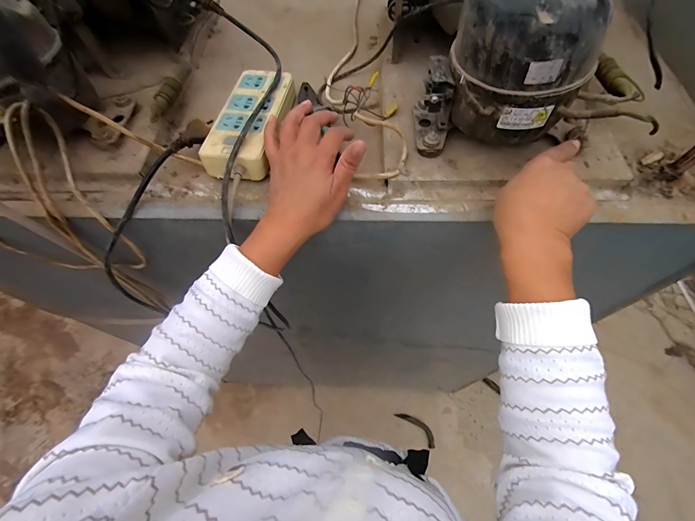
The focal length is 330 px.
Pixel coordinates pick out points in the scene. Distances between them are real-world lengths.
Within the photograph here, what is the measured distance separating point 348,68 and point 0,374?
8.161ft

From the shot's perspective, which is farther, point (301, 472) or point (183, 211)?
point (183, 211)

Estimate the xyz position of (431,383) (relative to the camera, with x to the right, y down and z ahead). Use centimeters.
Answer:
(44.2, 65.0, 173.3)

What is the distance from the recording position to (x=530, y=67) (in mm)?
290

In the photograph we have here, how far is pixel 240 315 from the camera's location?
1.147 feet

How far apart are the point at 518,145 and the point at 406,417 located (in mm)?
1526

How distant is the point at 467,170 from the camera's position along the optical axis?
1.283 feet

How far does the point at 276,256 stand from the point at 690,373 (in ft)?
7.589

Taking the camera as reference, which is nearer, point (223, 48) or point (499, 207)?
point (499, 207)

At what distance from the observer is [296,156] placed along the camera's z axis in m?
0.356

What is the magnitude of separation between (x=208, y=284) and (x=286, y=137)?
0.592ft

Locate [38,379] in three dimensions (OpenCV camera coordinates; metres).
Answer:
(-1.766, 0.680, 1.873)

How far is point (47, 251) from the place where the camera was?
0.494 metres

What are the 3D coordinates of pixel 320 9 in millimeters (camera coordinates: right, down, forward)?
(-49, -466, 611)

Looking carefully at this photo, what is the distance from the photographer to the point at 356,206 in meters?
0.390

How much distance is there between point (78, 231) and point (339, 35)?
514 millimetres

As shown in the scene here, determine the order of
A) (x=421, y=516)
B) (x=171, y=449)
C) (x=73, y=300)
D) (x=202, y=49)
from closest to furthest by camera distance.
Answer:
(x=421, y=516) < (x=171, y=449) < (x=202, y=49) < (x=73, y=300)

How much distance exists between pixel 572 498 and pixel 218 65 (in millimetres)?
718

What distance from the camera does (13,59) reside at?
334 millimetres

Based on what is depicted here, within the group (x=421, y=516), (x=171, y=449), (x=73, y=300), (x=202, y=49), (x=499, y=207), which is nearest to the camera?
(x=421, y=516)

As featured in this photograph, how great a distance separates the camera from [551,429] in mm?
272

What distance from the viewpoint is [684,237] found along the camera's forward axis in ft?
1.246

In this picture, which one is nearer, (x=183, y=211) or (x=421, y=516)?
(x=421, y=516)
